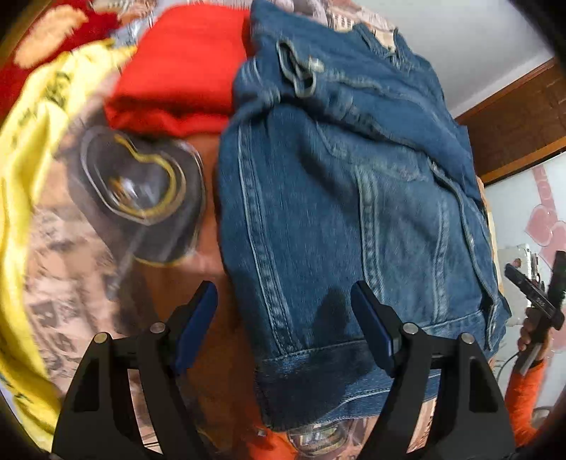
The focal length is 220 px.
Question: How far off is the spot at pixel (x=419, y=80) from whoever took this picture? Answer in a sentence.
Answer: The distance between the camera and the spot at pixel (x=419, y=80) comes out to 22.6 cm.

Question: Give me the range from the camera to the folded red cloth at (x=184, y=67). Answer in a sentence.
Answer: Judging by eye, the folded red cloth at (x=184, y=67) is 12.7 cm from the camera.

Question: Quick one: the spot at pixel (x=201, y=158) or the spot at pixel (x=345, y=54), which is farther out from the camera? Answer in a sentence.
Answer: Seen from the camera, of the spot at pixel (x=345, y=54) and the spot at pixel (x=201, y=158) the further one is the spot at pixel (x=345, y=54).

Question: Give me the range from the camera to the spot at pixel (x=377, y=189). Answer in a sentence.
Answer: The spot at pixel (x=377, y=189) lies at roughly 13.1 cm from the camera.

